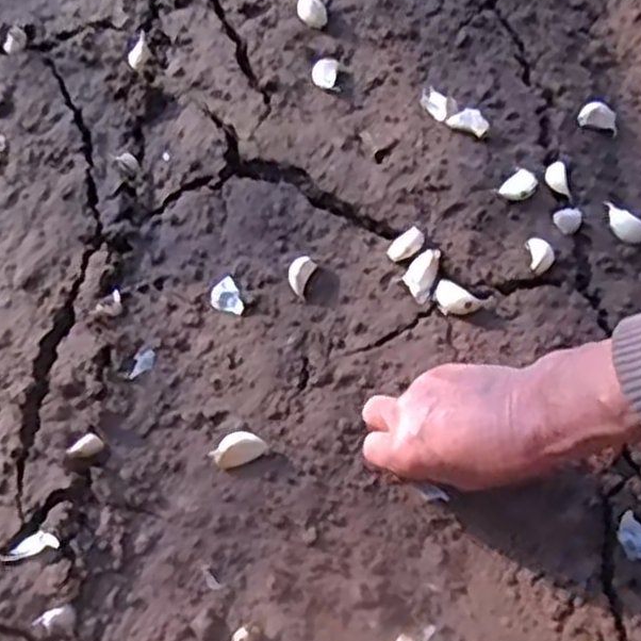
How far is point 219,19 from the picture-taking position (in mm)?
730

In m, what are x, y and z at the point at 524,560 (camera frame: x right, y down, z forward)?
(0.129, 0.151, 0.519)

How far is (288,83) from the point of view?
0.689 m

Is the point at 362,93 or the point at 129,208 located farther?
the point at 362,93

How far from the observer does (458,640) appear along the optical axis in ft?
1.621

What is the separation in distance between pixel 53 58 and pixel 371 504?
461 millimetres

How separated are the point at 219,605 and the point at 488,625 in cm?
16.4

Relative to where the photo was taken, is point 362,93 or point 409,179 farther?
point 362,93

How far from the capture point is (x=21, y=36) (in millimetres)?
706

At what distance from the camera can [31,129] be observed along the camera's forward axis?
67.1 centimetres

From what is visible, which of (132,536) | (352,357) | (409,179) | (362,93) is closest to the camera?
(132,536)

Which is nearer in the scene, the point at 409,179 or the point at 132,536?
the point at 132,536

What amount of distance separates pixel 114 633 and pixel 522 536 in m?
0.260

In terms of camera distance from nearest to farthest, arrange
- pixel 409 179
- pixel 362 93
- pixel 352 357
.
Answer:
1. pixel 352 357
2. pixel 409 179
3. pixel 362 93

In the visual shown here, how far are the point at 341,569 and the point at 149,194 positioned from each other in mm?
318

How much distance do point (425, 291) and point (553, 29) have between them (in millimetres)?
314

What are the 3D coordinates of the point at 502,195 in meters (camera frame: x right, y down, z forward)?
(0.136, -0.094, 0.621)

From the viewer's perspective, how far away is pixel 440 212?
61.5 cm

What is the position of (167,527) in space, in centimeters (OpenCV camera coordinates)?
(-9.8, 13.2, 52.3)

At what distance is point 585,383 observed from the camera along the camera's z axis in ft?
1.353

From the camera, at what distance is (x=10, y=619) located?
48.3cm

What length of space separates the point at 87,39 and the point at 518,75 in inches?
14.64

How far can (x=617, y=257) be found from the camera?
0.611 metres
